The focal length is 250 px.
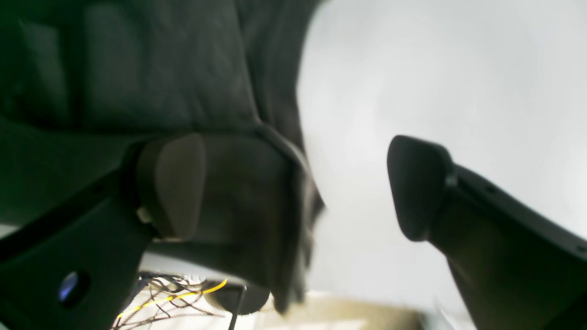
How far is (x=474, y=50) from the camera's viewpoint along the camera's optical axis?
0.585ft

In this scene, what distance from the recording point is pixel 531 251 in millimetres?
48

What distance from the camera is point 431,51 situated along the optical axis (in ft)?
0.583

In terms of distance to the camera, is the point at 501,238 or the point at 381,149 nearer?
the point at 501,238

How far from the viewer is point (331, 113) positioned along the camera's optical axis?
0.180m

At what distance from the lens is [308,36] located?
0.173 metres

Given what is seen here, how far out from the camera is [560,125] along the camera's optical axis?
0.608 ft

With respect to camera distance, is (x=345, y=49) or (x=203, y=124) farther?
(x=345, y=49)

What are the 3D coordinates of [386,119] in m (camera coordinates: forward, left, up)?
(0.184, -0.068, 0.034)

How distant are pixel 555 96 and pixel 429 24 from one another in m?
0.110

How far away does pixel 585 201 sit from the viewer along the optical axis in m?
0.191

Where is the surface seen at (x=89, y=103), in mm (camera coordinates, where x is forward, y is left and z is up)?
(115, 95, 28)

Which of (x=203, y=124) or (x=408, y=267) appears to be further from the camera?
(x=408, y=267)

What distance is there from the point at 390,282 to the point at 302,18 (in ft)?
0.665

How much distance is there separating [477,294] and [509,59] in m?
0.196

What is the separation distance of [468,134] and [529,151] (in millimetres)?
49

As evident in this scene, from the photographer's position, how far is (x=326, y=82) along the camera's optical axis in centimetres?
17.7

